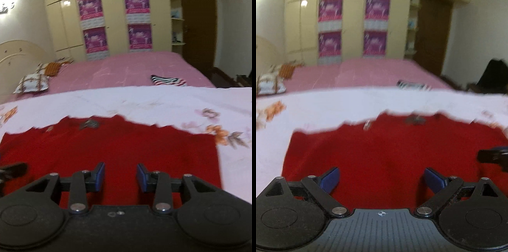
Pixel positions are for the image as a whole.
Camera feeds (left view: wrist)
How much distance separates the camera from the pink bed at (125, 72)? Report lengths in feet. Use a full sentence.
The camera's distance to the pink bed at (125, 72) comes out to 3.8 ft.
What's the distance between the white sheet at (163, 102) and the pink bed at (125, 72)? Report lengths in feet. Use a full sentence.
The vector from the white sheet at (163, 102) to the pink bed at (125, 72) has a length of 3.0 ft.
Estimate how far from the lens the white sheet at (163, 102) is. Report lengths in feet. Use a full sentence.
The distance between the lens and the white sheet at (163, 102) is 1.1 ft.
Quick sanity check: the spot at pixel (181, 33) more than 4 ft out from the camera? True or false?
True.
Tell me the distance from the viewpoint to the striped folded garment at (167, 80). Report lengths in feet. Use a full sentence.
In this image, the depth of the striped folded garment at (167, 80) is roughly 3.1 ft.
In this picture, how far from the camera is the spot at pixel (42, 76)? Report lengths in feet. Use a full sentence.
The camera is separated from the spot at pixel (42, 76) by 4.2 ft.
